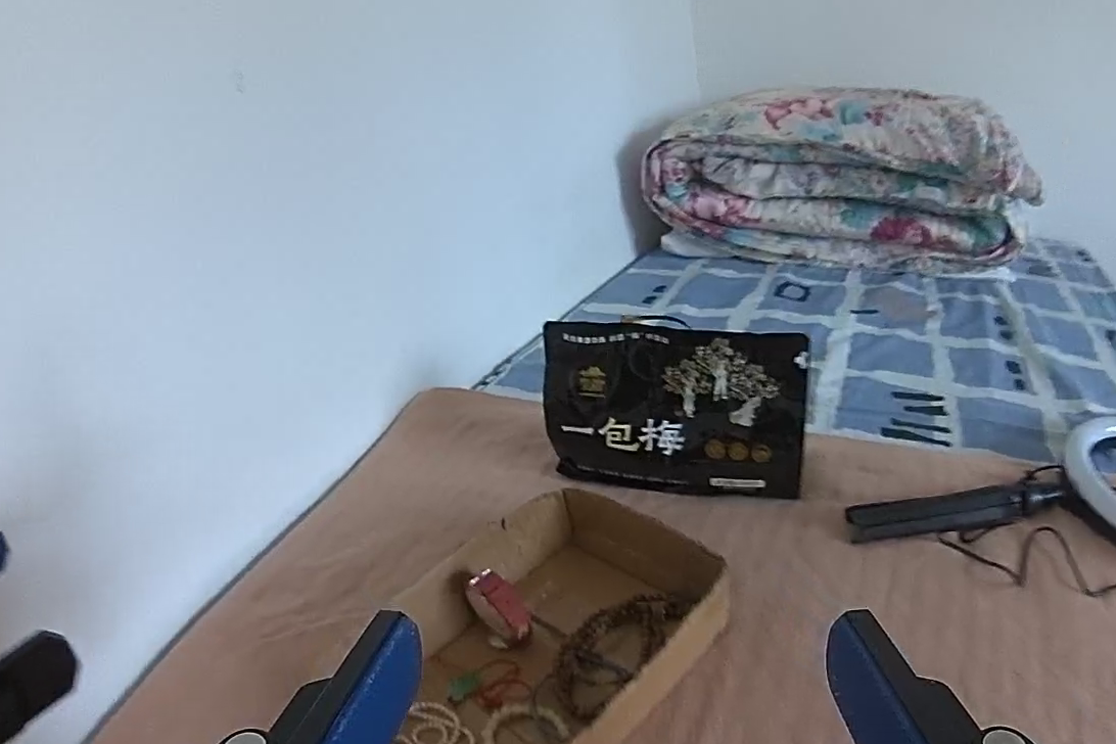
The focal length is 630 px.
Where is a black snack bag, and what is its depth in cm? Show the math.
Position in the image: (645, 404)
Opposite edges: (544, 399), (804, 417)
Apparent span = sqrt((804 - 544)**2 + (417 - 399)**2) = 261 px
Actual span ~ 23.0 cm
Depth = focal length * actual span / apparent span = 630 * 23.0 / 261 = 55.5 cm
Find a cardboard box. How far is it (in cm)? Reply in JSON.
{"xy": [576, 552], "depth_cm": 51.1}
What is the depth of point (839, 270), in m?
1.064
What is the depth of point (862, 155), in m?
0.935
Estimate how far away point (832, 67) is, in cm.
126.0
